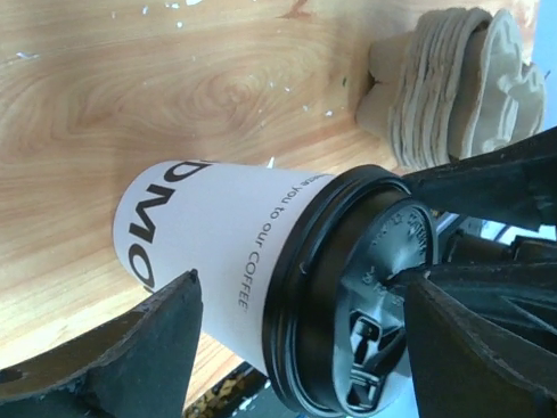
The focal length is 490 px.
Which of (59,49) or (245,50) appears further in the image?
(245,50)

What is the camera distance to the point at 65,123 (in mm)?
193

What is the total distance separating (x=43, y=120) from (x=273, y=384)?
0.126 metres

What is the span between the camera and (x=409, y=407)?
603 mm

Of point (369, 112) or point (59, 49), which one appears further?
point (369, 112)

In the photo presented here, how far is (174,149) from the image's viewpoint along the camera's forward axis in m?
0.236

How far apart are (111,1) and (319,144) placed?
0.530 ft

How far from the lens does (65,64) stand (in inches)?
7.40

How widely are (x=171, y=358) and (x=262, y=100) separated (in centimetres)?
18.7

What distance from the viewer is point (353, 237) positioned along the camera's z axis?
0.490ft

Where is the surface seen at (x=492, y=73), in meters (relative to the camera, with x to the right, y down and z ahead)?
(0.153, -0.097, 0.345)

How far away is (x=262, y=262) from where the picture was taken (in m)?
0.155

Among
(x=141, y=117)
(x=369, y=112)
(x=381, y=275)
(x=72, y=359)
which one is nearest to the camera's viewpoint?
(x=72, y=359)

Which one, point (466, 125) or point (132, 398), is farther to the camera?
point (466, 125)

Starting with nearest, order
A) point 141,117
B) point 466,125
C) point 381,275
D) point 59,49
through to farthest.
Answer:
point 381,275 < point 59,49 < point 141,117 < point 466,125

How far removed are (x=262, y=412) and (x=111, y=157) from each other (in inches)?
8.75

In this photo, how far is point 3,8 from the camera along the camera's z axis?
0.169 m

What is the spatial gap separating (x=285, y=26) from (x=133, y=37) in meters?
0.097

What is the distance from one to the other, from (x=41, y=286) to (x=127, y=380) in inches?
5.37

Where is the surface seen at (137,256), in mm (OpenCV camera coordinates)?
(-58, 20, 207)

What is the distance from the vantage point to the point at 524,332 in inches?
7.01

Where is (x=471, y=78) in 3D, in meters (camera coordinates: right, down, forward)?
(0.111, -0.076, 0.280)

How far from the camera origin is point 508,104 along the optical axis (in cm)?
34.9
